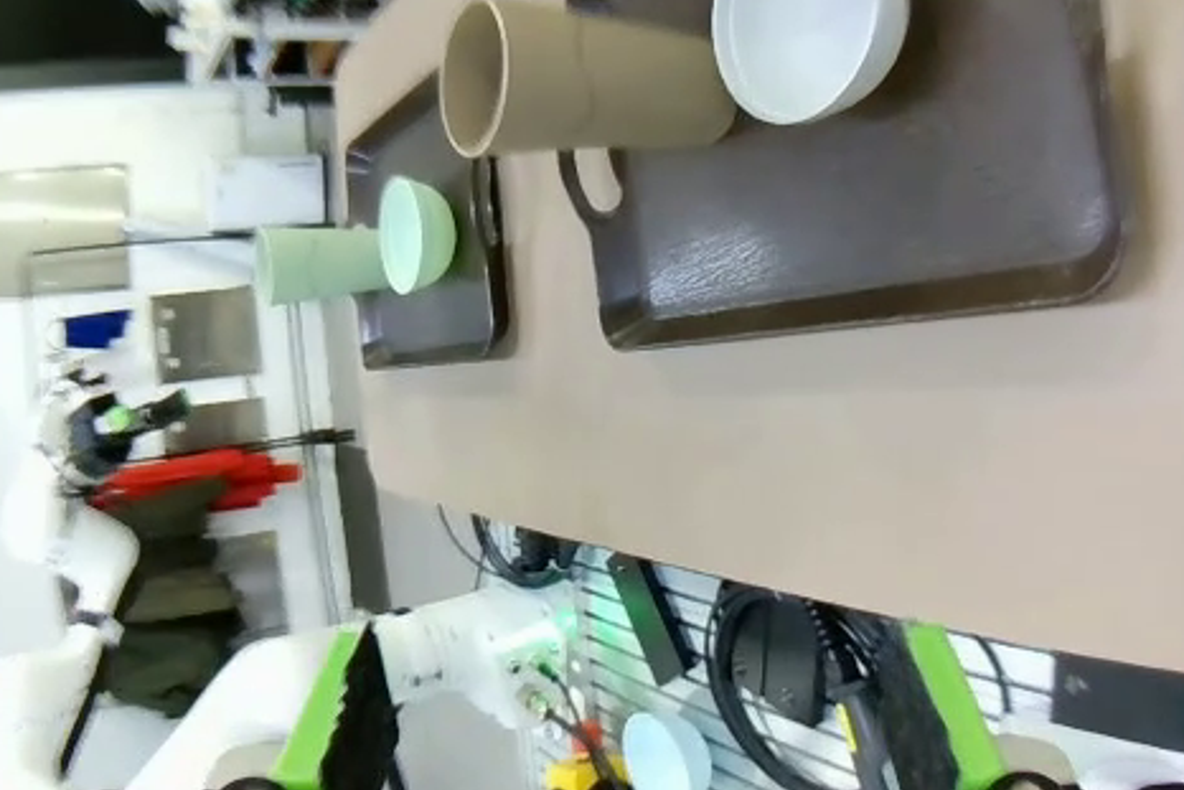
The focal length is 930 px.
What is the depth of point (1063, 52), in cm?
35.6
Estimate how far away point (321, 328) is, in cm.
445.1
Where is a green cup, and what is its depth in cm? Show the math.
Location: (303, 262)
Opposite edges: (321, 229), (321, 298)
Apparent size = 298 - 229 = 69 px
Physical size: about 7.4 cm
Depth = focal length * physical size / apparent size = 930 * 7.4 / 69 = 99.7 cm
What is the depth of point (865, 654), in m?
0.680
